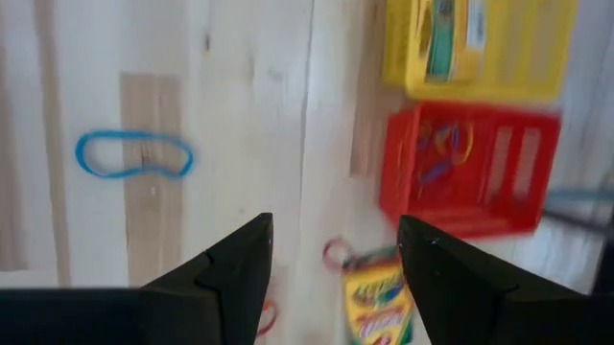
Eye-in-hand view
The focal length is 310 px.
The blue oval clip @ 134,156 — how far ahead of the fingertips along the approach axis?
The gripper's remaining advance to be level with the blue oval clip @ 134,156 is 11.3 cm.
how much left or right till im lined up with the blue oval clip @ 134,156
Seen from the wrist camera, the blue oval clip @ 134,156 is offset from the fingertips by 13.2 cm to the left.
